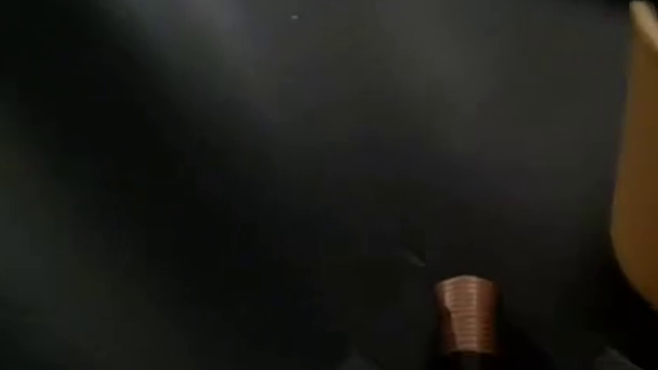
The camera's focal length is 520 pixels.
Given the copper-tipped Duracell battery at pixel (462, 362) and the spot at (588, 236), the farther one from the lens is the spot at (588, 236).
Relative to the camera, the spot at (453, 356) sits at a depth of 8.9 centimeters.
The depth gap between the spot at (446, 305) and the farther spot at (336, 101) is 6.1 centimeters.
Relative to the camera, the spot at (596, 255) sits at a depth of 10.7 centimeters.
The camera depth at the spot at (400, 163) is 13.5 centimeters.
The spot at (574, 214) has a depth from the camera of 11.5 centimeters.
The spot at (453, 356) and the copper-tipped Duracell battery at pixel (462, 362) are 0.2 centimeters apart.
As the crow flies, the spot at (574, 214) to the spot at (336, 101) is 7.7 centimeters.
